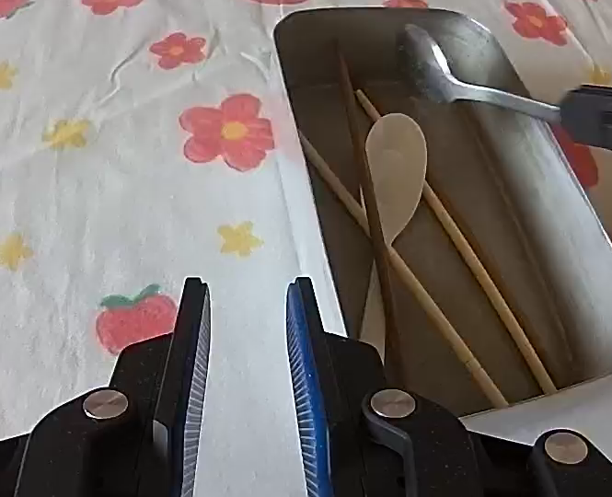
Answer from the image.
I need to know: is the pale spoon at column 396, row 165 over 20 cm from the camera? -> yes
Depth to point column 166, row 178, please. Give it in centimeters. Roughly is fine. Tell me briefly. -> About 27 cm.
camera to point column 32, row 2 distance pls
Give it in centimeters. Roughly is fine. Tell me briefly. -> About 34 cm.
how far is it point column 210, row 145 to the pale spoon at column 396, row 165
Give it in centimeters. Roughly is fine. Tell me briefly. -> Roughly 10 cm in a straight line.
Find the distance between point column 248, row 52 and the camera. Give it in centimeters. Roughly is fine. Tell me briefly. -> 33 cm, roughly.
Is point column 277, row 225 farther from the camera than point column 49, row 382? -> yes
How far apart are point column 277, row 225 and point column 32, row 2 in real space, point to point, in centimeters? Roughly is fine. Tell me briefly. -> Roughly 25 cm.
